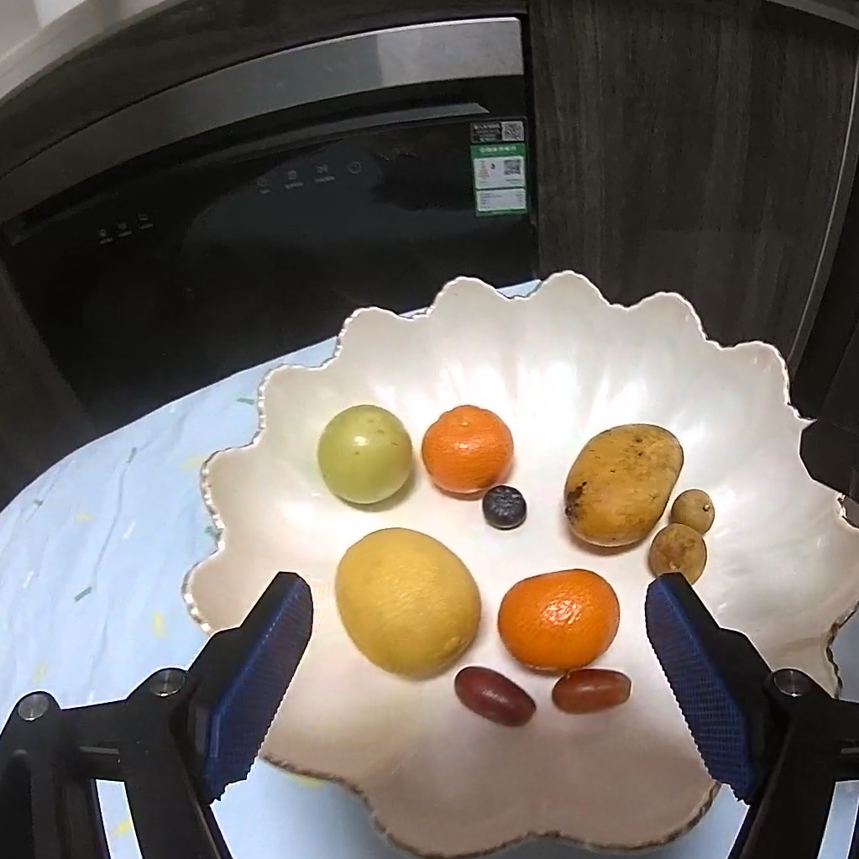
Question: Determine the physical width of the green fruit at (365,453).
(A) 9.4 cm
(B) 18.9 cm
(C) 4.7 cm
(D) 37.9 cm
Answer: (C)

Question: Let's figure out how wide the large yellow fruit at (407,600) is.
(A) 11.2 cm
(B) 21.6 cm
(C) 5.8 cm
(D) 3.0 cm
Answer: (C)

Question: Which object has the greater depth, the white scalloped bowl or the large yellow fruit at (407,600)?
(A) the large yellow fruit
(B) the white scalloped bowl
Answer: (B)

